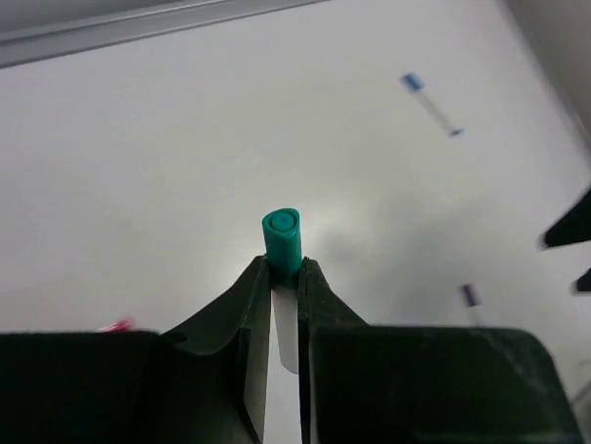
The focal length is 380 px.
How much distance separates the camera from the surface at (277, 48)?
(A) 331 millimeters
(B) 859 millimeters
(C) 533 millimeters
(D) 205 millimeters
(C)
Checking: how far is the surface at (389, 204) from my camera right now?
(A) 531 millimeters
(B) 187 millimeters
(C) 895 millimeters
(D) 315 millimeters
(A)
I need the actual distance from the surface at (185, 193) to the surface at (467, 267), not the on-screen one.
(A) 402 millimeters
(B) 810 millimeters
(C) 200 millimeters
(A)
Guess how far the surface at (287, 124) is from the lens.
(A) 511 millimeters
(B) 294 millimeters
(A)
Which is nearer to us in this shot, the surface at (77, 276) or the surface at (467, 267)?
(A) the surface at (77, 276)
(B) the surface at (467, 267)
(A)
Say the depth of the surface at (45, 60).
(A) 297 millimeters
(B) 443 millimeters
(B)
